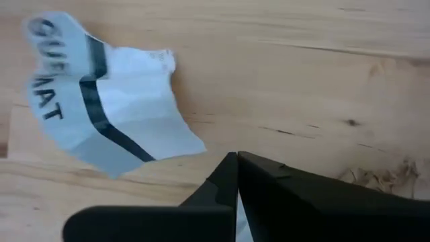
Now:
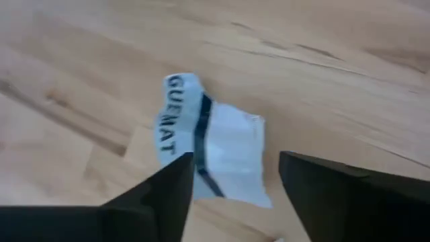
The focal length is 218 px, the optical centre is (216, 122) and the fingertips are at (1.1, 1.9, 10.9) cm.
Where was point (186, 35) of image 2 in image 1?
out of view
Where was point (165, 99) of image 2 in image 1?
[39, 57]
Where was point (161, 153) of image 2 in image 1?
[46, 122]
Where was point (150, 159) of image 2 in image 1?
[41, 143]
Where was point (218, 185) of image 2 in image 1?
[133, 141]
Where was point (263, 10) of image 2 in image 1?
out of view
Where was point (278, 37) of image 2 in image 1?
out of view
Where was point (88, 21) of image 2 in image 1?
out of view
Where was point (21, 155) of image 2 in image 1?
out of view
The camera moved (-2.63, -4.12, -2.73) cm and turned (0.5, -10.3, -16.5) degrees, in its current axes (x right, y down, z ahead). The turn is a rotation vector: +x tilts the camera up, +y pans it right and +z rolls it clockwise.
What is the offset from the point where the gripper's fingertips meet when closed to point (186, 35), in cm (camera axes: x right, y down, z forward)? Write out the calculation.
Same point in image 1: out of view, so can't triangulate
Estimated depth ≈ 16.7 cm
Right of the camera = (x - centre x) * depth / focal length = (186 - 216) * 16.7 / 218 = -2.3 cm
Down from the camera = (y - centre y) * depth / focal length = (35 - 122) * 16.7 / 218 = -6.7 cm
Offset = (right, down, depth) - fingertips = (-2.3, -6.7, 16.7) - (1.1, 1.9, 10.9) = (-3.4, -8.6, 5.8) cm
Would closing now pinch that exact spot? no
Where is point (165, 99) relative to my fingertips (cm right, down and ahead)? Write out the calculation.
Same point in image 1: (39, 57)
Lens distortion: small
Without the rotation = (39, 57) rotated by (-0.5, 10.3, 16.5) degrees = (118, 29)
Shift in y = 29 - 99 = -70 px
Pixels from centre = 29 - 122 = -93 px
Depth = (focal length * move down - pixels from centre * move ahead) / shift = (218 * (-4.12) - (-93) * (-2.73)) / (-70) = (-898.16 - 253.89) / (-70) = -1152.05 / (-70) = 16.5 cm
Right of the camera = (x - centre x) * depth / focal length = (165 - 216) * 16.5 / 218 = -3.9 cm
Down from the camera = (y - centre y) * depth / focal length = (99 - 122) * 16.5 / 218 = -1.7 cm
Offset = (right, down, depth) - fingertips = (-3.9, -1.7, 16.5) - (1.1, 1.9, 10.9) = (-5.0, -3.6, 5.6) cm
Would closing now pinch that exact spot? no
